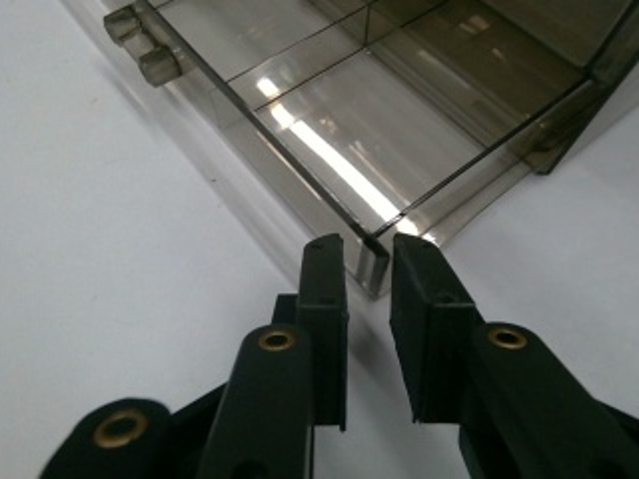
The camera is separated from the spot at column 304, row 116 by 0.155 m.
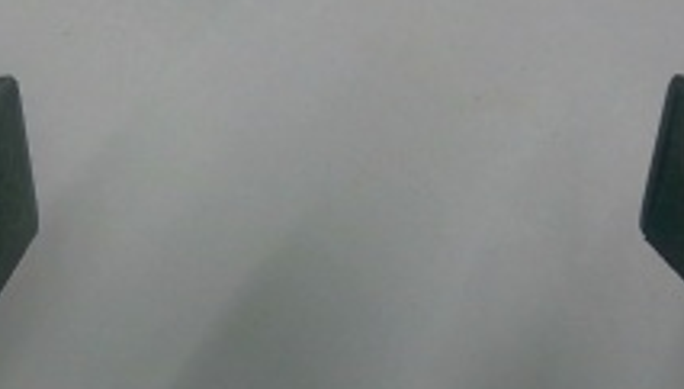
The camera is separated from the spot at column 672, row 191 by 0.087 m.
